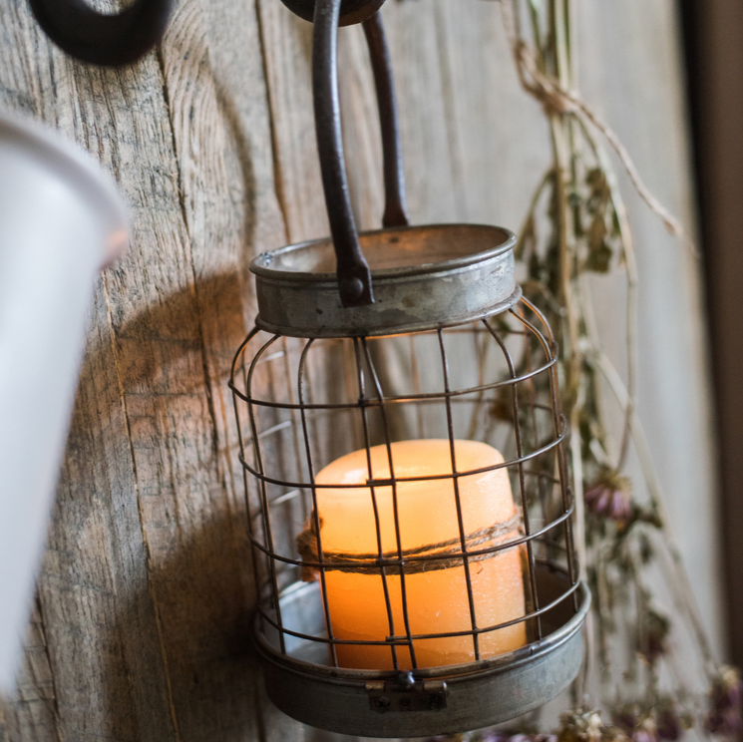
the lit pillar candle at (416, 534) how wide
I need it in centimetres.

That'd be about 7.2cm.

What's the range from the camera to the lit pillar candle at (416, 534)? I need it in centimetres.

43.6cm from the camera.

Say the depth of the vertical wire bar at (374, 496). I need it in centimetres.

42.4cm.

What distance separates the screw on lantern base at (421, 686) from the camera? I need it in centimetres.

41.9cm or so.

